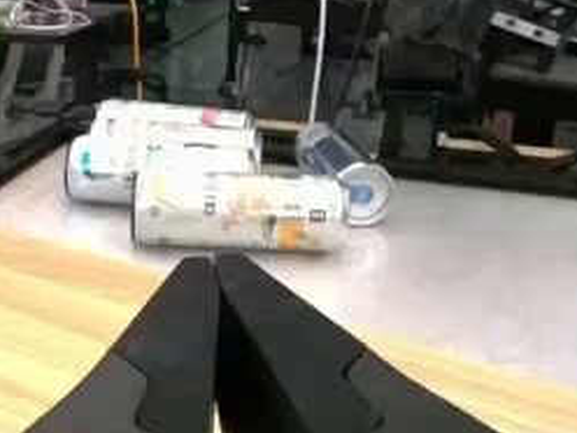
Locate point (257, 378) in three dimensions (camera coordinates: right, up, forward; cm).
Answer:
(-0.4, -1.6, 7.9)

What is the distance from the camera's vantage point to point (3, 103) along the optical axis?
2811 millimetres

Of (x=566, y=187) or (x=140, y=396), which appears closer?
(x=140, y=396)

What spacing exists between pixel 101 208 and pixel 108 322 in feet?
0.871

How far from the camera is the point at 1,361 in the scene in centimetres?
32.4

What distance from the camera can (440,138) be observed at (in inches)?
30.20

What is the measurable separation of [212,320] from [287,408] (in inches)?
0.65

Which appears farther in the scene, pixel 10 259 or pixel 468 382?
pixel 10 259

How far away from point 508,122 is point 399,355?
0.587 meters

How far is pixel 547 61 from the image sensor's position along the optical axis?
0.615 metres

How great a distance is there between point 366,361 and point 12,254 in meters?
0.391

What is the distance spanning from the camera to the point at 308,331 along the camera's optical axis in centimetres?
8.2

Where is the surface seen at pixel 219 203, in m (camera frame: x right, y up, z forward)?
(-0.051, 0.010, 0.548)

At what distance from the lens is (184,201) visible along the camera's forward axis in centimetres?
54.5

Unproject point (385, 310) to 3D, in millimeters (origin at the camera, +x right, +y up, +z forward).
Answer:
(58, -60, 514)

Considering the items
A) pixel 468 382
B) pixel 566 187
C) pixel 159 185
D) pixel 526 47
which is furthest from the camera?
pixel 566 187

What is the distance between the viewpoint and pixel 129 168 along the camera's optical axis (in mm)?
607

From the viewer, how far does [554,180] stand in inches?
30.04

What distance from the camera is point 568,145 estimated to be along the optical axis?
2.958 feet

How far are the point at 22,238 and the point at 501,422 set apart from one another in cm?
28.2

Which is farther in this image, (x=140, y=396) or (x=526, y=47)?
(x=526, y=47)

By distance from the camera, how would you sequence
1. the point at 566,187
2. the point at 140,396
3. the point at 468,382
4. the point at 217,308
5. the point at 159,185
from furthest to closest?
the point at 566,187
the point at 159,185
the point at 468,382
the point at 217,308
the point at 140,396

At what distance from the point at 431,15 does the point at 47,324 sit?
1.140ft
